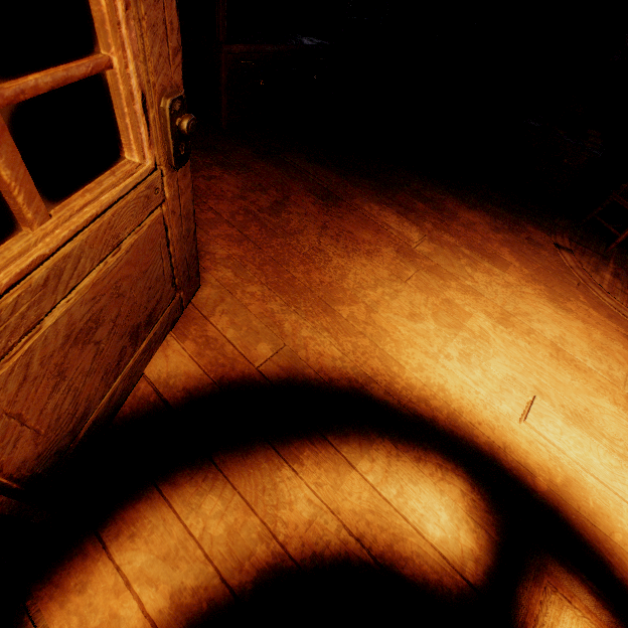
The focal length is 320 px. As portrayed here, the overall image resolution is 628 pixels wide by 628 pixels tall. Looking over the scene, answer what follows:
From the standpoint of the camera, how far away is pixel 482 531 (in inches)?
64.2

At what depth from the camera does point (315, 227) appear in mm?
2929

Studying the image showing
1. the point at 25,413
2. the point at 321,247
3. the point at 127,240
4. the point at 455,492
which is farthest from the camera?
the point at 321,247

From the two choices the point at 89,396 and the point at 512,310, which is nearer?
the point at 89,396

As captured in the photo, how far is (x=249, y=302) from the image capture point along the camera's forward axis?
223 centimetres

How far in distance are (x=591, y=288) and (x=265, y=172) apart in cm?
351

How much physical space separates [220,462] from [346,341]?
41.8 inches

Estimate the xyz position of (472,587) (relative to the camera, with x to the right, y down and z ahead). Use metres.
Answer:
(0.72, 1.24, 1.48)

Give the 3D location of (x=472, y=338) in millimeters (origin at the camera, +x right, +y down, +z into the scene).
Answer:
(1215, 186, 2468)

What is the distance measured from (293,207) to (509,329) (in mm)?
2164

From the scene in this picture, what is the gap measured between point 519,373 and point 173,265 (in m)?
2.44

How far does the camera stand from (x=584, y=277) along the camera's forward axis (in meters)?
3.34

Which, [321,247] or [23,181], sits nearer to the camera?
[23,181]

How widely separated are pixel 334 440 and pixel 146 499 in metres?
0.92

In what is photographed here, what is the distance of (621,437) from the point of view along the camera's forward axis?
2.18 metres

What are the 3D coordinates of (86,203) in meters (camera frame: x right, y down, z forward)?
(-0.72, -0.35, 1.01)

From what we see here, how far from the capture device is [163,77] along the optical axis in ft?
3.84

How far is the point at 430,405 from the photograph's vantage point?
2.03 m

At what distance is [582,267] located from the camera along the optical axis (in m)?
3.46

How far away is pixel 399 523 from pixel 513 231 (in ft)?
11.3

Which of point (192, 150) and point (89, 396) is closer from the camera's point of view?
point (89, 396)

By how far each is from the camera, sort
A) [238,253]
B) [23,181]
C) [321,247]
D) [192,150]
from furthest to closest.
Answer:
[192,150] > [321,247] > [238,253] > [23,181]

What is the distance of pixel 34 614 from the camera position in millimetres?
1146
